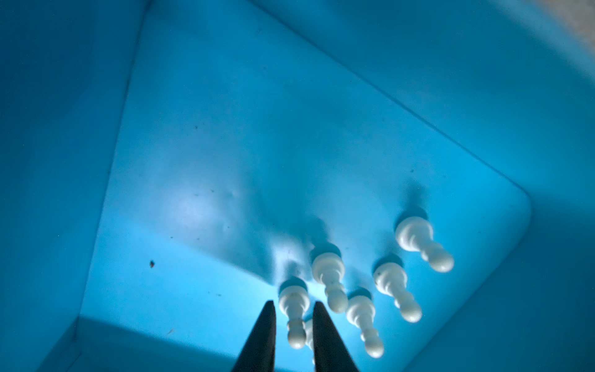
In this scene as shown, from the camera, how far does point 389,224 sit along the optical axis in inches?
3.83

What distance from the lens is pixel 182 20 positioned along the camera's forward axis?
6.7 cm

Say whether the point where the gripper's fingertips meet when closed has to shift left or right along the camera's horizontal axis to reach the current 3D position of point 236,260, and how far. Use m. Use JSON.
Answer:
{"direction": "left", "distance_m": 0.026}

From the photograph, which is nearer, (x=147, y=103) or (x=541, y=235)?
(x=147, y=103)

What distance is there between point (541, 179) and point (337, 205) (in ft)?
0.294

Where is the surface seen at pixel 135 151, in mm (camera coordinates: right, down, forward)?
(-60, -14, 80)

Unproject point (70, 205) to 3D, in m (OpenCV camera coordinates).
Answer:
(-0.072, 0.004, 0.068)

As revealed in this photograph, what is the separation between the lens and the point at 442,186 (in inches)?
3.64

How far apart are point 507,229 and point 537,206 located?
0.015 metres

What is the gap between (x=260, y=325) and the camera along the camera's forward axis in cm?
7.8

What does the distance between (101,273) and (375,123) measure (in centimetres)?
13.6

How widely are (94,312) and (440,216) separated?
17.4cm

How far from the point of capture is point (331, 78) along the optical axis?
0.075 metres

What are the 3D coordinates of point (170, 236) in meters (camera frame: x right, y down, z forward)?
(-0.054, 0.018, 0.092)

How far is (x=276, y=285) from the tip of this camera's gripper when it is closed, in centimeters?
1.5

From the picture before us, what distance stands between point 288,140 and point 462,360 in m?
0.137

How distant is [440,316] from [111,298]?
0.575ft

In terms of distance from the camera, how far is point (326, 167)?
0.087 m

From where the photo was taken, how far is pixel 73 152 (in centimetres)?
6.0

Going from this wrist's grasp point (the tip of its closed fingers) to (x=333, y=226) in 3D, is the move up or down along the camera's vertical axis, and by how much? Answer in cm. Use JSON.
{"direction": "up", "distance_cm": 3.6}

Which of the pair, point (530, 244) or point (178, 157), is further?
point (530, 244)

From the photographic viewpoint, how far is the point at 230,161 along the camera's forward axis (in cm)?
8.3

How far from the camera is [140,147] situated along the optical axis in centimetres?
7.9

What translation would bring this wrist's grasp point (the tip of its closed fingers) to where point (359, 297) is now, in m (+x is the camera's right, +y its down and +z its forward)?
(0.036, 0.001, 0.015)
